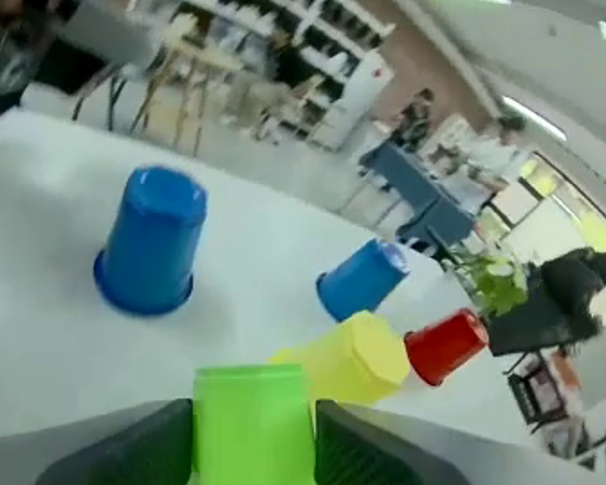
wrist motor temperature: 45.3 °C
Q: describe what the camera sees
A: A gripper holds a bright green cup over a white table with blue, yellow and red cups, with a cluttered room and people in the background.
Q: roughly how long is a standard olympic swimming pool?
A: An Olympic swimming pool is 50 metres long.
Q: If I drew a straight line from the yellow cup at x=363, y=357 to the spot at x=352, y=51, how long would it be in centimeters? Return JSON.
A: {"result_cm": 428.5}
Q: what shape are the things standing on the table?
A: tapered cylinders
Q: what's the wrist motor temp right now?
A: 45.3 °C
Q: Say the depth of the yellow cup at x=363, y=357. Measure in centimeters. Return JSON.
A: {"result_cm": 13.6}
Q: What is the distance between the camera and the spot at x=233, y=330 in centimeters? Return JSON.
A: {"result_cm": 19.2}
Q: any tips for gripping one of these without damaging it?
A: squeeze gently, the sides may flex
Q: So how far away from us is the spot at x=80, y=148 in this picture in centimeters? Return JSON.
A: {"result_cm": 22.5}
